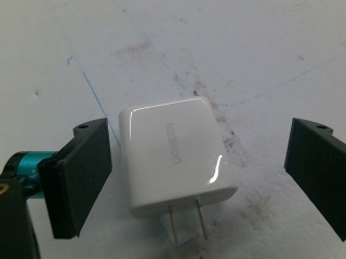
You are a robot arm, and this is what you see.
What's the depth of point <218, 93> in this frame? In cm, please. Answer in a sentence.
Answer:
Along the camera's viewing axis, point <218, 93> is 15.3cm out.
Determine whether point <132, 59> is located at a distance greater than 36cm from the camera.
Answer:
No
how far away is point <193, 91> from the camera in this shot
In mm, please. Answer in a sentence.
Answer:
Along the camera's viewing axis, point <193, 91> is 154mm out.
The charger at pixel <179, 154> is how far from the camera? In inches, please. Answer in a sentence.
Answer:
The charger at pixel <179, 154> is at a depth of 4.2in.
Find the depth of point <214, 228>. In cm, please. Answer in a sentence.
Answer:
Measured from the camera, point <214, 228> is 11.1cm away.
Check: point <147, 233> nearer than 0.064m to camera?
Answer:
No
